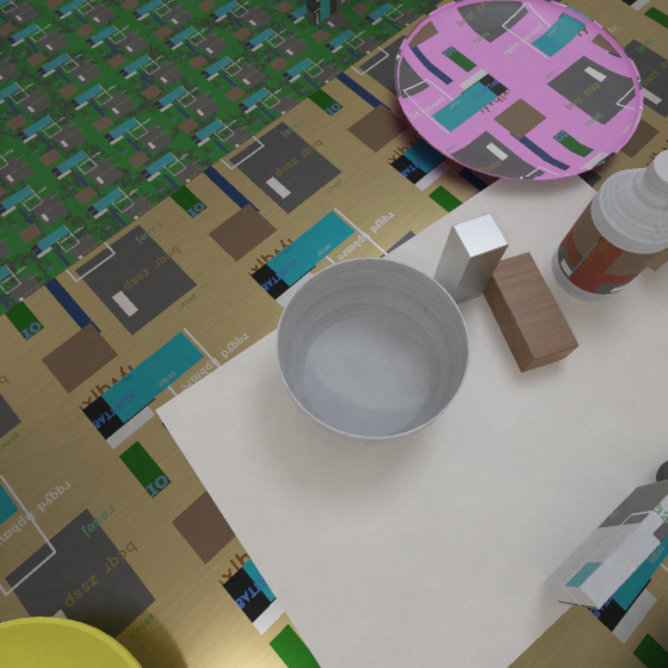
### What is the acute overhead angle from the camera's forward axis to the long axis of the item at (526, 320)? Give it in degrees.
19

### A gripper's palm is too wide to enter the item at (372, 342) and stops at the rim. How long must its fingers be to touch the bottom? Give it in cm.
7.2

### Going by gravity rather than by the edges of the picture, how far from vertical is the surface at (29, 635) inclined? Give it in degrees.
37

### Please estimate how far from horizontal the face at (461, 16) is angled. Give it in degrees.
24

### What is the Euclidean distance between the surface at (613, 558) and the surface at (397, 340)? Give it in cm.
21.5

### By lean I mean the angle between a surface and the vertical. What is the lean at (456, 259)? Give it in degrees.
0

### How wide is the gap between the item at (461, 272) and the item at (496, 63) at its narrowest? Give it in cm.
9.1

